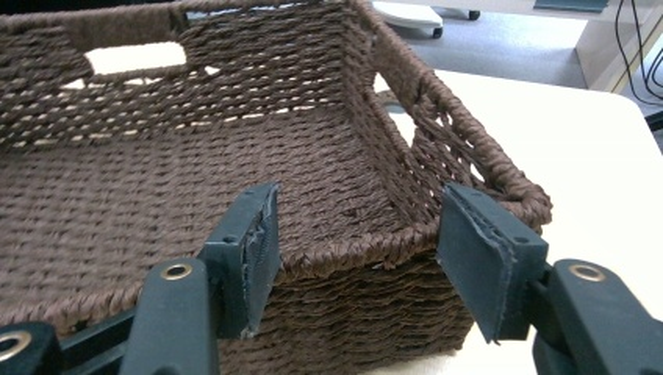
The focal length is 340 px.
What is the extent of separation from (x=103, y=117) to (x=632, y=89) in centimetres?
165.7

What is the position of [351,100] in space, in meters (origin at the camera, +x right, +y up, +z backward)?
(0.021, 0.087, -0.336)

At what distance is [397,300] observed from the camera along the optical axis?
15.9cm

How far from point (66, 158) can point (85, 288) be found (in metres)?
0.157

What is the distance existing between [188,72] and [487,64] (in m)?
1.560

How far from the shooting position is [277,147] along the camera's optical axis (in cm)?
32.2

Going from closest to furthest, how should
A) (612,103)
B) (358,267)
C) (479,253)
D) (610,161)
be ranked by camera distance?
1. (479,253)
2. (358,267)
3. (610,161)
4. (612,103)

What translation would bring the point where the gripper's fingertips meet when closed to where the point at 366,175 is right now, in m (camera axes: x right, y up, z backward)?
(0.022, 0.019, -0.181)

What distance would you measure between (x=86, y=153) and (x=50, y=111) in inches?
1.89

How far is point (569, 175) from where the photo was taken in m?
0.290

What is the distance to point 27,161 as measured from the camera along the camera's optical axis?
1.039ft

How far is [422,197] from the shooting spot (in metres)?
0.224

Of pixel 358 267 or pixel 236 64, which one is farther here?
pixel 236 64

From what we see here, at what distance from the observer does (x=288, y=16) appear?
0.310 meters

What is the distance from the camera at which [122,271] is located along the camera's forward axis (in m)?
0.237

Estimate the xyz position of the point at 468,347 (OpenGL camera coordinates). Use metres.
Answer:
(0.082, -0.094, -0.199)

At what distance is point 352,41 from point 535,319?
29.5 cm

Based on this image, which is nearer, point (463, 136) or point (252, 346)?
point (252, 346)

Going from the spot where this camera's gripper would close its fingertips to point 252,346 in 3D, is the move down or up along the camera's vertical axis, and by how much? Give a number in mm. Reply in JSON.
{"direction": "down", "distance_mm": 66}

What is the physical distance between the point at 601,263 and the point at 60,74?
1.508ft

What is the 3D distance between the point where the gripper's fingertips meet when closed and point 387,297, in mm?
62

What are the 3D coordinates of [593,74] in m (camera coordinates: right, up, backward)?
(1.082, 0.470, -1.383)

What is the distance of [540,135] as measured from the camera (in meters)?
0.328

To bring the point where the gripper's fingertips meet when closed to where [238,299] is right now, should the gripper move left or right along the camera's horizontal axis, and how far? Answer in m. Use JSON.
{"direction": "left", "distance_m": 0.029}

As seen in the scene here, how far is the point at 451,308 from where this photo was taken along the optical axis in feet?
0.559

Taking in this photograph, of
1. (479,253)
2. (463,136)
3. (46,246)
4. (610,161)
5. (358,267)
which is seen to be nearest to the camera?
(479,253)

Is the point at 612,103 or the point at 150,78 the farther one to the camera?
the point at 612,103
